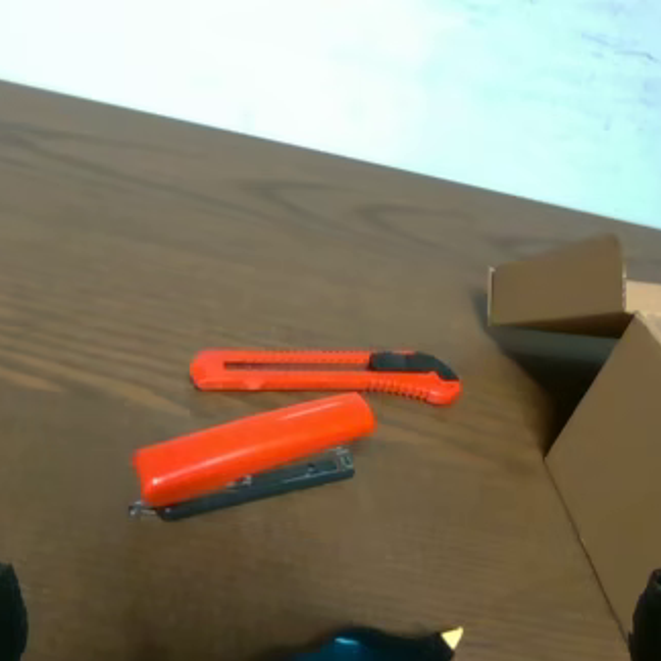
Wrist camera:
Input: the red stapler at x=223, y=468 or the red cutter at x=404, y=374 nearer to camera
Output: red stapler
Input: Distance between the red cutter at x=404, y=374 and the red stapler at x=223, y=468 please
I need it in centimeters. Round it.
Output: 13
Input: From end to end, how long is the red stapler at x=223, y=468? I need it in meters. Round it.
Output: 0.10
